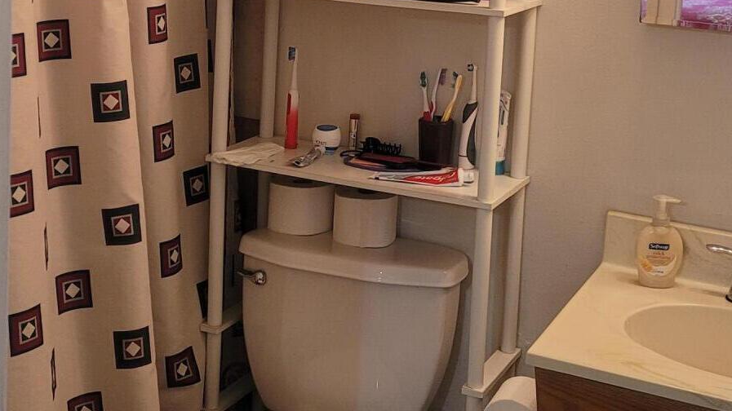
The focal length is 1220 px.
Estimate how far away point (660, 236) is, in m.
2.19
